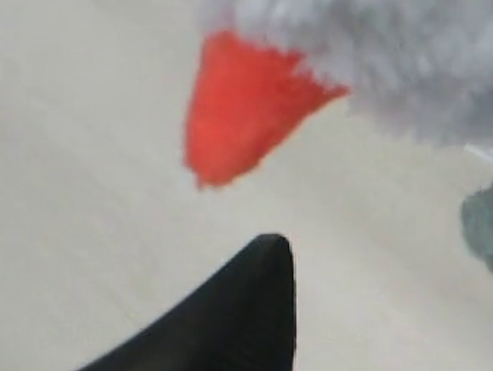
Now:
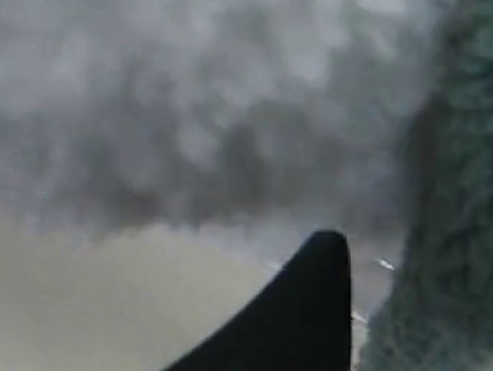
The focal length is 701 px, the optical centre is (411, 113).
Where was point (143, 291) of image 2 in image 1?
[393, 190]
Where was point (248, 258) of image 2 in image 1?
[478, 166]
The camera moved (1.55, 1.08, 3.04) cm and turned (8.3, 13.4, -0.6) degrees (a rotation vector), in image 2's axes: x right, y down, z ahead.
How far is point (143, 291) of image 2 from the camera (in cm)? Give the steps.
Match in image 1: (393, 190)
Lens distortion: small
Corrected for the turn = (393, 190) rotated by (-8.3, -13.4, 0.6) degrees = (220, 299)
Parallax in x = 220 - 143 = 77 px
Pixels from centre = 220 - 411 = -191 px
Depth = (focal length * move right - pixels from centre * move ahead) / parallax = (701 * 1.55 - (-191) * 3.04) / 77 = (1086.55 - (-580.64)) / 77 = 1667.19 / 77 = 21.7 cm
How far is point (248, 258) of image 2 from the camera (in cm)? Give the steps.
Match in image 1: (478, 166)
Lens distortion: small
Corrected for the turn = (478, 166) rotated by (-8.3, -13.4, 0.6) degrees = (311, 271)
Parallax in x = 311 - 248 = 63 px
Pixels from centre = 311 - 411 = -100 px
Depth = (focal length * move right - pixels from centre * move ahead) / parallax = (701 * 1.55 - (-100) * 3.04) / 63 = (1086.55 - (-304)) / 63 = 1390.55 / 63 = 22.1 cm
